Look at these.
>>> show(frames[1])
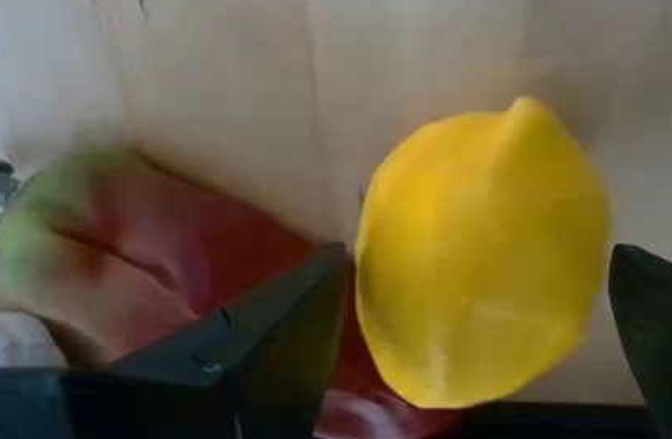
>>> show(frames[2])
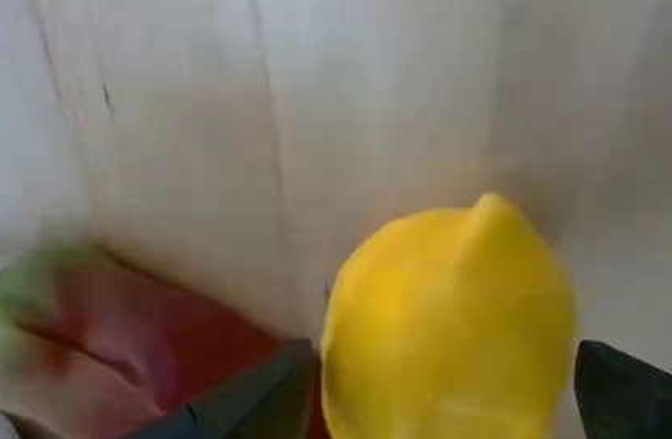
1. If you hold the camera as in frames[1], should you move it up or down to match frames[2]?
up
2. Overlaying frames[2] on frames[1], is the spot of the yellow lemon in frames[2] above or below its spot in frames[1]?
below
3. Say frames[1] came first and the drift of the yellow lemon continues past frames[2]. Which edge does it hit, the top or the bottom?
the bottom
